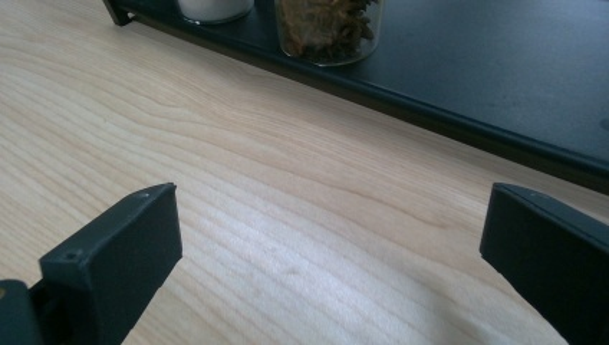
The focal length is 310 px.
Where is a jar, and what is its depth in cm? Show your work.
Pixel: (328, 29)
Endpoints: (279, 33), (378, 33)
Apparent size = 378 − 279 = 99 px
Physical size ≈ 5.9 cm
Distance from the camera = focal length × physical size ÷ apparent size = 310 × 5.9 ÷ 99 = 18.5 cm
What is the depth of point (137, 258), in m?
0.068
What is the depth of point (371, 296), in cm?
11.1
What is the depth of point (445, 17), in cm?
21.7
